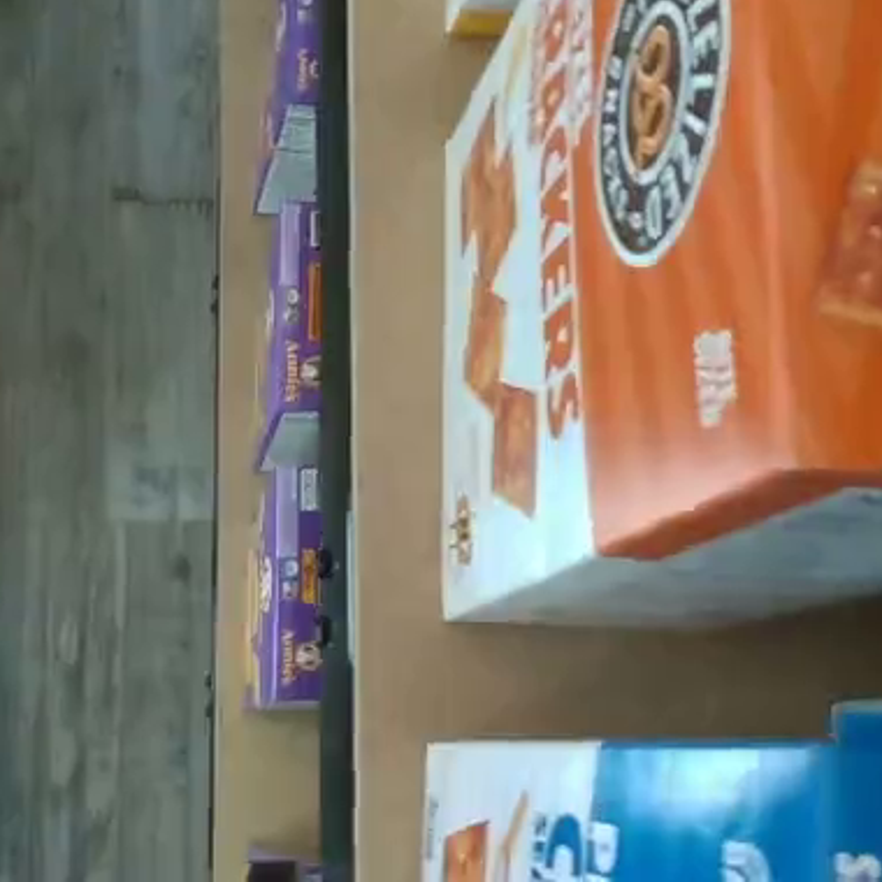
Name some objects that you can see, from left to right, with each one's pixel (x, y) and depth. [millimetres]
- purple snack box: [286, 669]; 799 mm
- purple snack box: [291, 374]; 847 mm
- blue cracker box: [493, 811]; 290 mm

